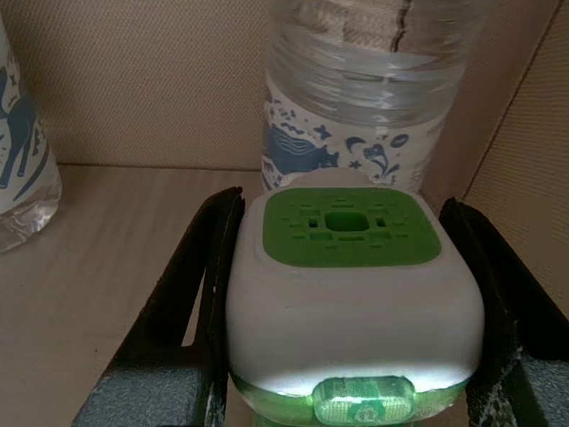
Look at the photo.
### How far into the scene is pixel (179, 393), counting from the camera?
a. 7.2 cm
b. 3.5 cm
a

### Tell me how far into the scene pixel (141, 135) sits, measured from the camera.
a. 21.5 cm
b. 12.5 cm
a

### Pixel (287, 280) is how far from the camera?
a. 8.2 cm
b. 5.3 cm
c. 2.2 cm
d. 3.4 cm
a

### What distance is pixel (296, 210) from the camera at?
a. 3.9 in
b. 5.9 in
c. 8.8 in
a

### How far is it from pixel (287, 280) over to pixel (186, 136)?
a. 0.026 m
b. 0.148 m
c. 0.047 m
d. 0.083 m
b

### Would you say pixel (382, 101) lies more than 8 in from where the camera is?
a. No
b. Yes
a

